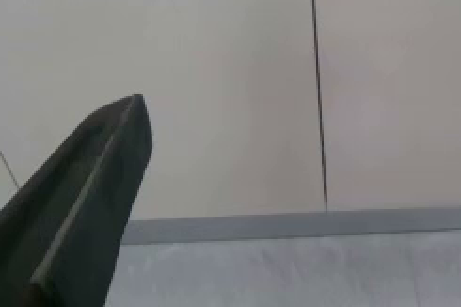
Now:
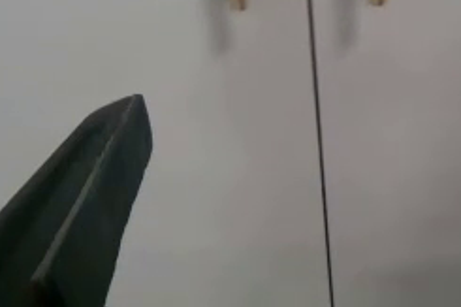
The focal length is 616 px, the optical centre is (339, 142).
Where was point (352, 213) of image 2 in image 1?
[336, 62]
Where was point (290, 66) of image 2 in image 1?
out of view
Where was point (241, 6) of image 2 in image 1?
out of view
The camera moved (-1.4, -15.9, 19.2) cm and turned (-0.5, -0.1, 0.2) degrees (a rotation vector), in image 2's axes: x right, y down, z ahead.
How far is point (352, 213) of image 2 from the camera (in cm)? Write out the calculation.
Match in image 1: (336, 62)
Lens distortion: small
Corrected for the turn = (336, 62) rotated by (0.5, 0.1, -0.2) degrees = (337, 57)
Parallax in y = 57 − 213 = -156 px
Pixels from centre = 57 − 142 = -85 px
Depth = (focal length × move down − pixels from centre × move ahead) / parallax = (616 × (-15.9) − (-85) × 19.2) / (-156) = (-9794.4 − (-1632)) / (-156) = -8162.4 / (-156) = 52.3 cm
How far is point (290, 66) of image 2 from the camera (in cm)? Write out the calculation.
Match in image 1: out of view, so can't triangulate
Estimated depth ≈ 41.8 cm
